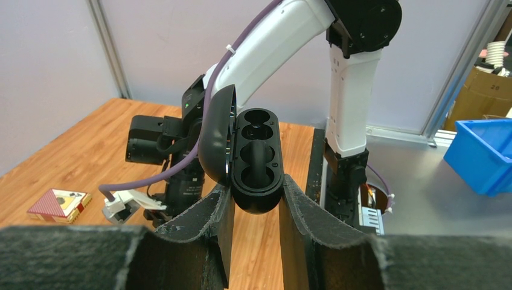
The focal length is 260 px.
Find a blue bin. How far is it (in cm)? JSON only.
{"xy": [479, 153], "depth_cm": 58.1}
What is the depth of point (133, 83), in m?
0.93
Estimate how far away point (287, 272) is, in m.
0.11
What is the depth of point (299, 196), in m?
0.11
